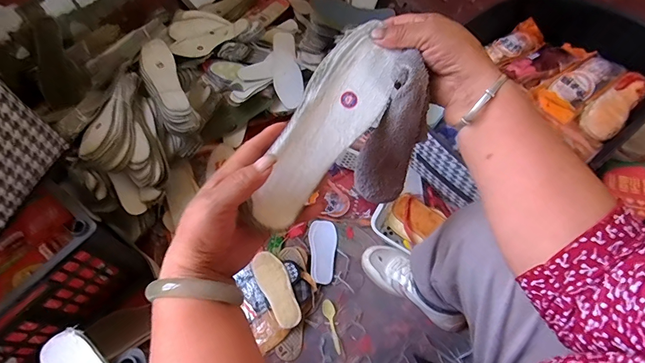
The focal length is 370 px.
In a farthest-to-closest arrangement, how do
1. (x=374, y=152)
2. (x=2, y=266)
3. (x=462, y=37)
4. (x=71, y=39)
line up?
(x=71, y=39) > (x=2, y=266) > (x=374, y=152) > (x=462, y=37)

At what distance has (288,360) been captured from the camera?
75.1 cm

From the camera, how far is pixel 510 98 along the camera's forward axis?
32.6cm

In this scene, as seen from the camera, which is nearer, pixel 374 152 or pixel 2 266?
pixel 374 152

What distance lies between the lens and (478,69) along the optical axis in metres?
0.333

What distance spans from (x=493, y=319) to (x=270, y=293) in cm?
48.1

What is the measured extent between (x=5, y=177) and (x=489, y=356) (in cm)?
70.4

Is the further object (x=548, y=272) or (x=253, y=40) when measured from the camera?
(x=253, y=40)

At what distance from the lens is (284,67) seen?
0.930 metres

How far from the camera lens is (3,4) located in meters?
0.825

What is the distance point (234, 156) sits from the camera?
32.3 cm

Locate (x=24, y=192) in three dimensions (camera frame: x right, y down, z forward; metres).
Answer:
(-0.482, 0.018, 0.600)

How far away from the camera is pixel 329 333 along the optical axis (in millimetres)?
773

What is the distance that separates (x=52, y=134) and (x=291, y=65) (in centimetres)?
52.9

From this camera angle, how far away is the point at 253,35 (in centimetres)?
97.1

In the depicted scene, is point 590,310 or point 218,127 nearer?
point 590,310

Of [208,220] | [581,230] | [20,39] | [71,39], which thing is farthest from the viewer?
[71,39]

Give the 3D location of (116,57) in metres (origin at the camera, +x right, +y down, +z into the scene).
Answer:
(-0.456, -0.274, 0.821)

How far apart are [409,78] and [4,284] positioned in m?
0.900

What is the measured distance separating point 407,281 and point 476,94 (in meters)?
0.502

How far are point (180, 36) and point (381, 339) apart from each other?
0.881 metres

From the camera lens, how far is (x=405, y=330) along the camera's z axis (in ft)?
2.539

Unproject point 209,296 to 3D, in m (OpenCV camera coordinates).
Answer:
(-0.086, 0.088, 0.282)
